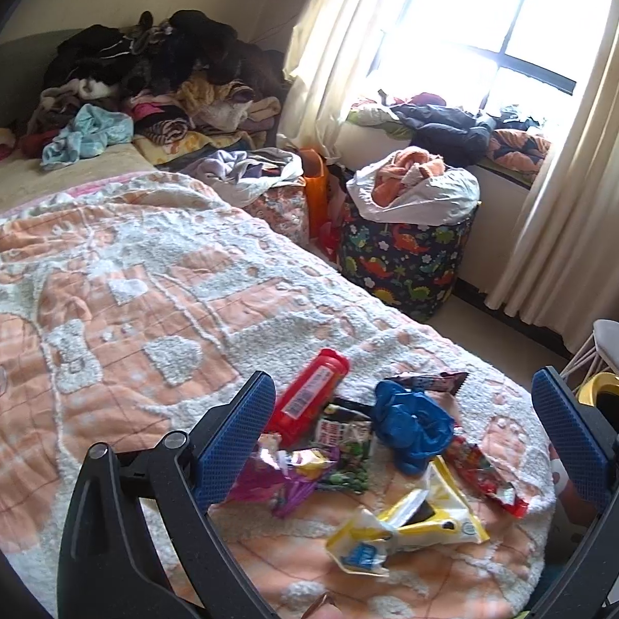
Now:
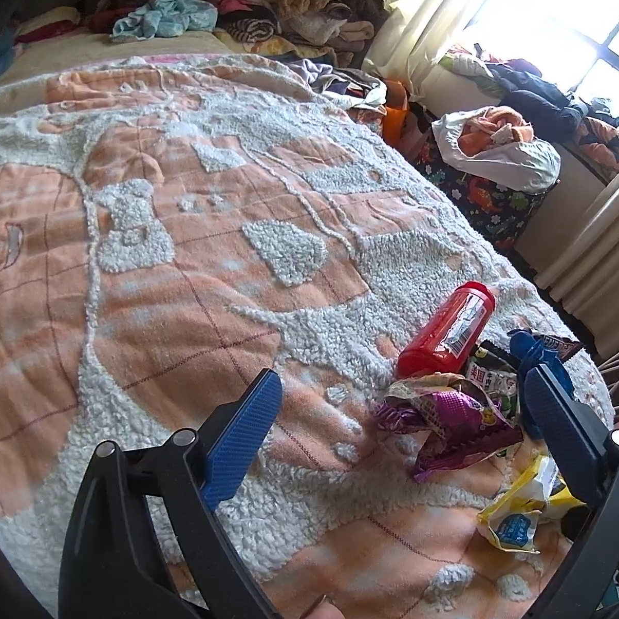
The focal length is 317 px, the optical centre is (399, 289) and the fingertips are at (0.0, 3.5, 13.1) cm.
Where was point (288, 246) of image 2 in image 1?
[174, 355]
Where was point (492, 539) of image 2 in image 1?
[337, 562]
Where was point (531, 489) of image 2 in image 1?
[363, 521]
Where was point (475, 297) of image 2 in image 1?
[324, 364]
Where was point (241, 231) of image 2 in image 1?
[143, 350]
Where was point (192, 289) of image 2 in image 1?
[113, 398]
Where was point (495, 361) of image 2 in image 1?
[347, 414]
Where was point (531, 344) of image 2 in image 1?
[388, 391]
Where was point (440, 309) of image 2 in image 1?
[296, 380]
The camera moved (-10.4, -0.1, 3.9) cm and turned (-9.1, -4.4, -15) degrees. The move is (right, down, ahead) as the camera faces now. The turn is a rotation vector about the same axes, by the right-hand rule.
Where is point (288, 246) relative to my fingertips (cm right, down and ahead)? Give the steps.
Match in image 1: (174, 355)
Lens distortion: too large to triangulate
Depth by eye ≈ 18.8 cm
Right of the camera ≈ -6.9 cm
Down from the camera ≈ -2.7 cm
Offset = (right, down, depth) - fingertips = (-6.9, -2.7, 18.8) - (0.0, 3.5, 13.1) = (-6.9, -6.2, 5.7) cm
Between the fingers? no
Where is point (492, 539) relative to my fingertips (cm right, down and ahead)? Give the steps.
Match in image 1: (337, 562)
Lens distortion: too large to triangulate
Depth by eye ≈ 11.3 cm
Right of the camera ≈ 4.5 cm
Down from the camera ≈ 12.1 cm
Offset = (right, down, depth) - fingertips = (4.5, 12.1, 11.3) - (0.0, 3.5, 13.1) = (4.5, 8.6, -1.8) cm
Between the fingers? no
